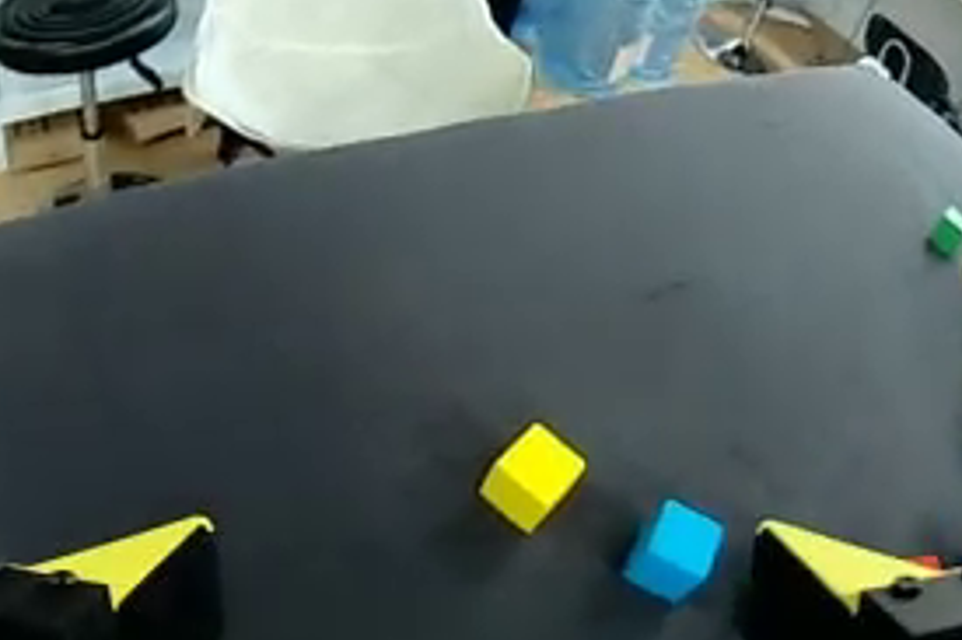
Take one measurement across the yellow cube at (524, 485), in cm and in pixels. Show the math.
Actual size ≈ 4.4 cm
Endpoints: (496, 514), (566, 444)
Apparent size = sqrt((566 - 496)^2 + (514 - 444)^2) = 99 px
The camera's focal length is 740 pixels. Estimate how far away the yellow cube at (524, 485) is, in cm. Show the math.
Depth = focal length * actual size / apparent size = 740 * 4.4 / 99 = 32.9 cm
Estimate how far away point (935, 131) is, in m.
0.789
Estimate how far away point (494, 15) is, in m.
2.145
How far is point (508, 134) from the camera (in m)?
0.527
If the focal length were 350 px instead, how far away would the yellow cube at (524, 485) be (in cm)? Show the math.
Depth = focal length * actual size / apparent size = 350 * 4.4 / 99 = 15.6 cm
